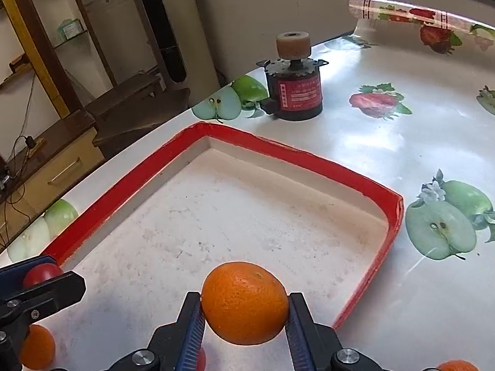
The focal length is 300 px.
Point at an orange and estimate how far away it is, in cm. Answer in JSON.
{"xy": [244, 300], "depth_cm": 10.7}
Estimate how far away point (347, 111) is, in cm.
29.5
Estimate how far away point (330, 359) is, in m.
0.078
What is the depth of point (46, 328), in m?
0.178
